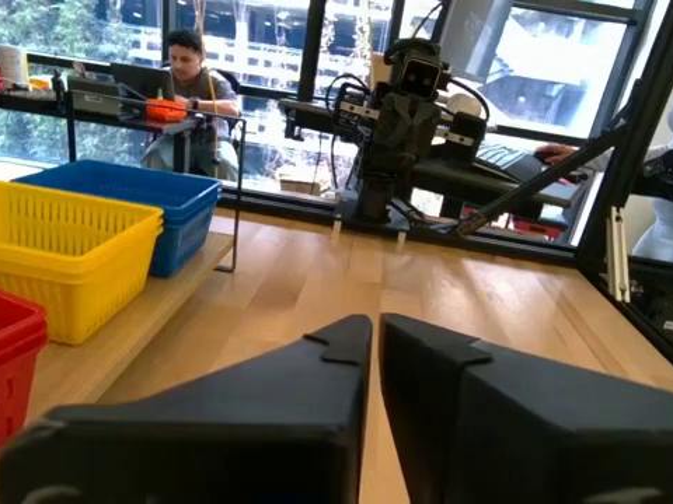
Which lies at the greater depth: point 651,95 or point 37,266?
Point 651,95
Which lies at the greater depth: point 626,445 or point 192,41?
Point 192,41
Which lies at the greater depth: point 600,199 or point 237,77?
Point 237,77
